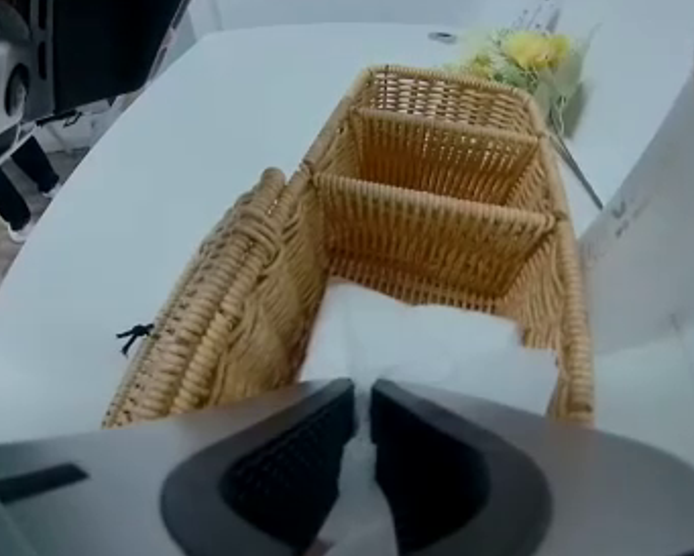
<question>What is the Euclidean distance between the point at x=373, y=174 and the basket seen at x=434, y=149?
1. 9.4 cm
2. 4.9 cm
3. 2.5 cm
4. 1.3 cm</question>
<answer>2</answer>
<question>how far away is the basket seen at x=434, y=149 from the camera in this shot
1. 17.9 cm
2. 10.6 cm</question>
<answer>1</answer>
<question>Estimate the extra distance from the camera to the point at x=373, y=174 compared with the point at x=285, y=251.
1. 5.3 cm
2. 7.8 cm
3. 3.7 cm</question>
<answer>2</answer>
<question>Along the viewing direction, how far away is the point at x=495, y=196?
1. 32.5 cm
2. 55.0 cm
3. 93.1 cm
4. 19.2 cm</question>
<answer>4</answer>
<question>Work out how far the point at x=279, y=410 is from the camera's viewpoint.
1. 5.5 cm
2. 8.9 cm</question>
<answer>2</answer>
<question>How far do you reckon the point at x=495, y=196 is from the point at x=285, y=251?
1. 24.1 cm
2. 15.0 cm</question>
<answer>2</answer>
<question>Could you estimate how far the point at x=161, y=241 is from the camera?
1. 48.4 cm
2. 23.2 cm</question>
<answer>2</answer>
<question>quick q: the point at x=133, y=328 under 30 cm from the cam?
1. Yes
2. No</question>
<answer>1</answer>
